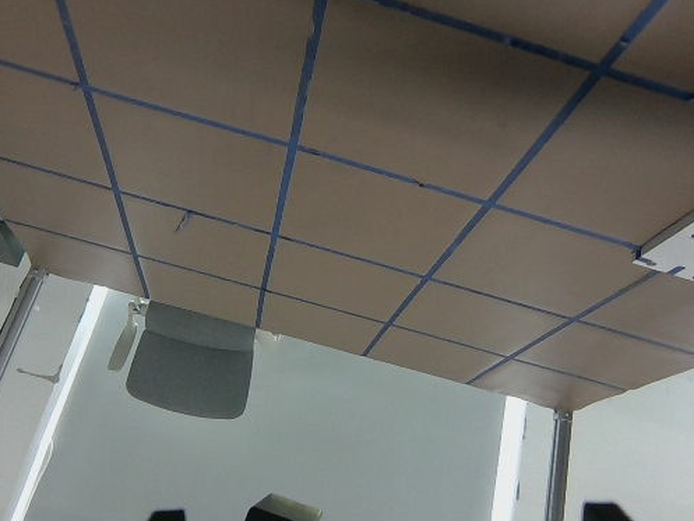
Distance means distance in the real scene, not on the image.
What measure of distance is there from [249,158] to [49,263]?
28.11 inches

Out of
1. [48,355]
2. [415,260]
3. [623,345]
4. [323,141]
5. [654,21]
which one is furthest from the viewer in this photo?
[48,355]

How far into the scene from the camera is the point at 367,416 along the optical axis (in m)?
2.349

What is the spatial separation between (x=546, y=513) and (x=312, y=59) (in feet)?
3.605

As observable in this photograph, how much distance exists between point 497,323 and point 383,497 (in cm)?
139.9

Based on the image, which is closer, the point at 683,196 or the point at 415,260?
the point at 683,196

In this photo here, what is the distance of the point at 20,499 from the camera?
2179 mm

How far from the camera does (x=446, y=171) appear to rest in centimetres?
72.3

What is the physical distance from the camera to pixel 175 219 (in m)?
0.984

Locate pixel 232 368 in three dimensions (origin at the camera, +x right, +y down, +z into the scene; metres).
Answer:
(-0.393, 0.370, 2.201)

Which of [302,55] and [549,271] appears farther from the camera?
[549,271]

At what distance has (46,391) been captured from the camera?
2287 mm

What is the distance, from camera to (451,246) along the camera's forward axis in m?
0.883

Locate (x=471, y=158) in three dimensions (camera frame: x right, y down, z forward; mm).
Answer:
(132, -109, 695)

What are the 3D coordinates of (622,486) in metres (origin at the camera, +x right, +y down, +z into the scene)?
(1.059, 0.871, 2.469)

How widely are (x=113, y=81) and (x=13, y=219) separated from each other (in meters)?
0.546

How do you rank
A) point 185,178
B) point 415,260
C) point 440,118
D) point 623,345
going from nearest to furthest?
point 440,118 → point 185,178 → point 415,260 → point 623,345

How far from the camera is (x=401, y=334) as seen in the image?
48.89 inches

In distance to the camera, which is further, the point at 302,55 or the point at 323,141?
the point at 323,141

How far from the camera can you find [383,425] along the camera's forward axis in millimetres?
2345

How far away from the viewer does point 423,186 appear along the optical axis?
0.763 metres

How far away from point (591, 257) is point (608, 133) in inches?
10.01

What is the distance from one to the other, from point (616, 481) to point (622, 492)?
0.045 meters
